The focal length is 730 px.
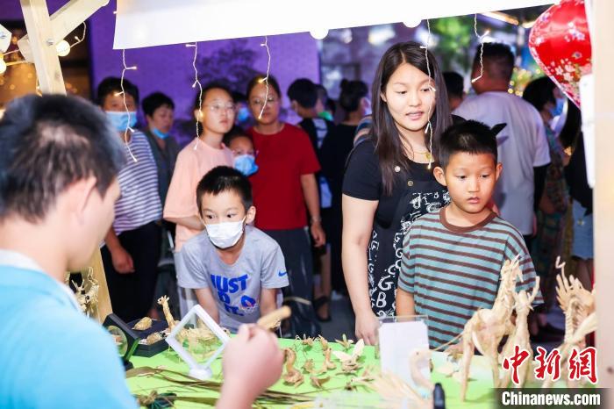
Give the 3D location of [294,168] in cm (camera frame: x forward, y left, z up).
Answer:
(409, 7, 20)

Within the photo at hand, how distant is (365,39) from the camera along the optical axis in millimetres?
7625

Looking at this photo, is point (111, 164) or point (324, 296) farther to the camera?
point (324, 296)

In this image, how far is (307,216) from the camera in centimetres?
495

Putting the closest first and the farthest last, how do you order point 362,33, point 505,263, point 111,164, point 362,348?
point 111,164
point 505,263
point 362,348
point 362,33

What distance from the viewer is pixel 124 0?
2.14 meters

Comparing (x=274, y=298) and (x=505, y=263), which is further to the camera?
(x=274, y=298)

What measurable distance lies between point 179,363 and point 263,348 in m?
0.98

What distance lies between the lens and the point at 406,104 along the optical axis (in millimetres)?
2186

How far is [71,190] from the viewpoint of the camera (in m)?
0.99

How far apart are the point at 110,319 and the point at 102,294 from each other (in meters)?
0.18

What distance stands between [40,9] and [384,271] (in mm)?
1300

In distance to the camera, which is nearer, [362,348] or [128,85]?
[362,348]

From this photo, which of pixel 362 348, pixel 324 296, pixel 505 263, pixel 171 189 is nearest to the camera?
pixel 505 263

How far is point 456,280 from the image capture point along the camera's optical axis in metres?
2.12

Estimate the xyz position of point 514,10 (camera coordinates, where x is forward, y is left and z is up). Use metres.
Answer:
(7.99, -2.28, 2.12)

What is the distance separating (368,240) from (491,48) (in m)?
1.85

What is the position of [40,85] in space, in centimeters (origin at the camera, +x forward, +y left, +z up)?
(212, 77, 35)

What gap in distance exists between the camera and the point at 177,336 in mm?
1996

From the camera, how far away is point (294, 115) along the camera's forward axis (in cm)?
604

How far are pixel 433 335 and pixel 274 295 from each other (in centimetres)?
77

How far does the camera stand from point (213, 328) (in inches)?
73.0

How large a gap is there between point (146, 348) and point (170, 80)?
12.9ft
